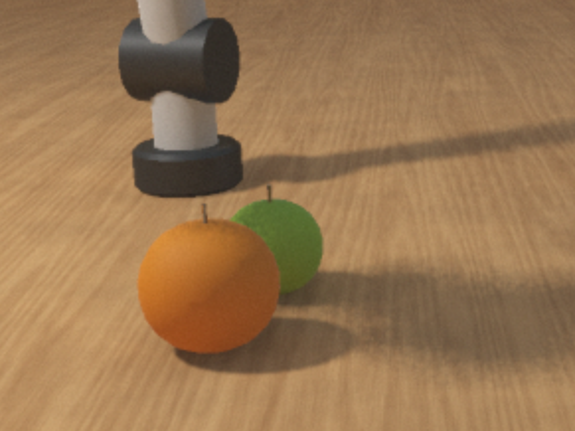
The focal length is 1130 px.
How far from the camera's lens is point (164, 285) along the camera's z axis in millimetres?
564

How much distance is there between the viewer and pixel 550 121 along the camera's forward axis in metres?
1.112

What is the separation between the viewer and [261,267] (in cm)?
57.3

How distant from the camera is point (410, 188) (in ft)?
2.920

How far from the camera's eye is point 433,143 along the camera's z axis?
41.03 inches

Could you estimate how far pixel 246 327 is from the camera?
57.0cm

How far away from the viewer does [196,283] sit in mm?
558

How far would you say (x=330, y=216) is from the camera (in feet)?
2.710
